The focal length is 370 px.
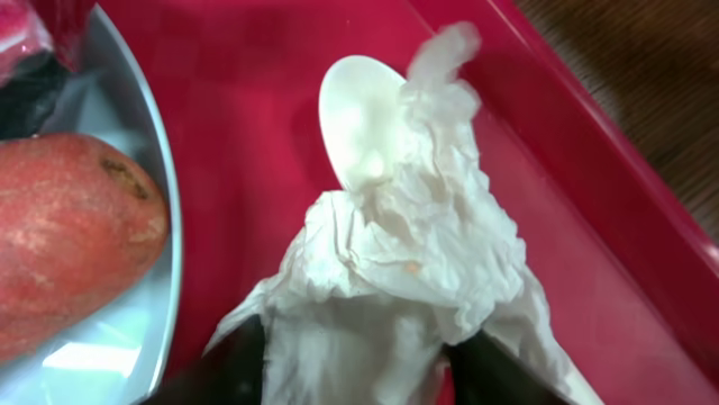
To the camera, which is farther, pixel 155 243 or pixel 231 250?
pixel 231 250

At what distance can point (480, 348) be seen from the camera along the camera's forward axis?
0.07 metres

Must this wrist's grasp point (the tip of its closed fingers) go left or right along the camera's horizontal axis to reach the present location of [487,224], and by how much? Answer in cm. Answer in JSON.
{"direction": "right", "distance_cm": 3.1}

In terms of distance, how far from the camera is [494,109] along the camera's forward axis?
105 mm

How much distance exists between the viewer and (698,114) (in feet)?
0.36

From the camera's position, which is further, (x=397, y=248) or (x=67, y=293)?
(x=397, y=248)

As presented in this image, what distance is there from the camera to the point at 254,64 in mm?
105

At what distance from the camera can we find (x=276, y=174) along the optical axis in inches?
4.03

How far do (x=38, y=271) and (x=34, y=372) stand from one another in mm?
48

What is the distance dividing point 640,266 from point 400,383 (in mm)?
74

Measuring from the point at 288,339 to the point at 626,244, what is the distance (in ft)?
0.31

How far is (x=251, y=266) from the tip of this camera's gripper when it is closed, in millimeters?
34

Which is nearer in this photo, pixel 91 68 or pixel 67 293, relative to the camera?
pixel 67 293

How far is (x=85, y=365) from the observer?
9.1 centimetres

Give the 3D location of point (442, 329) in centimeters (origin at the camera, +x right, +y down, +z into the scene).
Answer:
(1.9, 2.8, 8.2)

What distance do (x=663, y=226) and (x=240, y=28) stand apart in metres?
0.13

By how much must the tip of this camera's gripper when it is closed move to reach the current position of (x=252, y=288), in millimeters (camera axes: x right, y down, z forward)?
(-28, -11, 4)

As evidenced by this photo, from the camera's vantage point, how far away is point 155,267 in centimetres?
9.1

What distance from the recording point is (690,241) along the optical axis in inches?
3.53

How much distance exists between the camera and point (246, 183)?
0.334ft

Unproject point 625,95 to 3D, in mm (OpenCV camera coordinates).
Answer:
(81, -33, 111)

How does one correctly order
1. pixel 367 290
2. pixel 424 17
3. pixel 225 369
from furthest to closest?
pixel 424 17 → pixel 367 290 → pixel 225 369

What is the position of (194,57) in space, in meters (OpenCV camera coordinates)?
(-0.048, -0.042, 0.105)

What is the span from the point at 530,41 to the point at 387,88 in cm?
3.9

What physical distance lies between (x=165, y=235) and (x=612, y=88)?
13.2cm

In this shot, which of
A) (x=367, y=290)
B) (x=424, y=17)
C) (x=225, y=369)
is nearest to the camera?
(x=225, y=369)
